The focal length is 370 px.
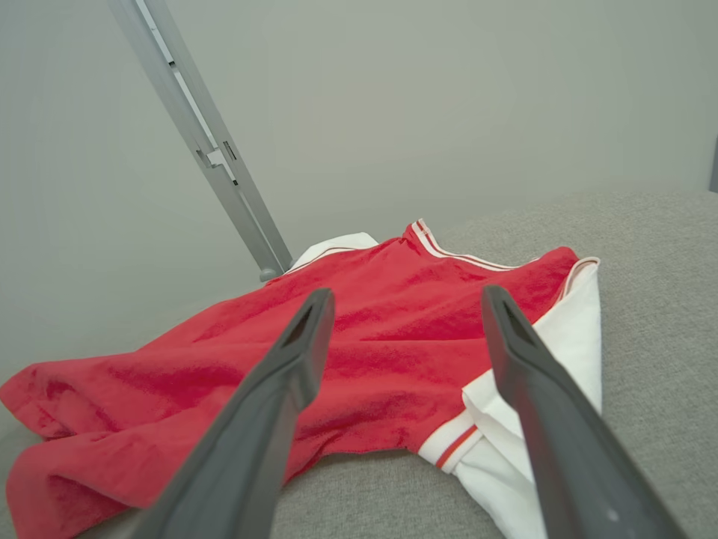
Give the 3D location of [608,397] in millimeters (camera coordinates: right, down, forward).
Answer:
(134, 69, 186)

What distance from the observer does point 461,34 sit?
0.600 meters

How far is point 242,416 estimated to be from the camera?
0.071 meters

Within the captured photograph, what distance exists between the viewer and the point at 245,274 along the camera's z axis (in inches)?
32.63

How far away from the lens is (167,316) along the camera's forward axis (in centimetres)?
47.1

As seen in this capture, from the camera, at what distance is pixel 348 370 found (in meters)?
0.245

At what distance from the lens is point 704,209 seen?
0.301m

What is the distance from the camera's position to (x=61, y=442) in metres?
0.229

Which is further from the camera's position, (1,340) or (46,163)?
(1,340)

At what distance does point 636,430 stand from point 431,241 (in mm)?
250

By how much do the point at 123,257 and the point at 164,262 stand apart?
8.2 cm

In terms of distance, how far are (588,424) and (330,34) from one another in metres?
0.688

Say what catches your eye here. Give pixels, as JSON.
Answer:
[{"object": "garment", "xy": [364, 337]}]

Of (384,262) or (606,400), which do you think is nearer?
(606,400)

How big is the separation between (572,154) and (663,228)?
47.3cm

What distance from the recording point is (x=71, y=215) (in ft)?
2.497

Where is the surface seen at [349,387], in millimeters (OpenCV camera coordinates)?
(-5, 73, 229)
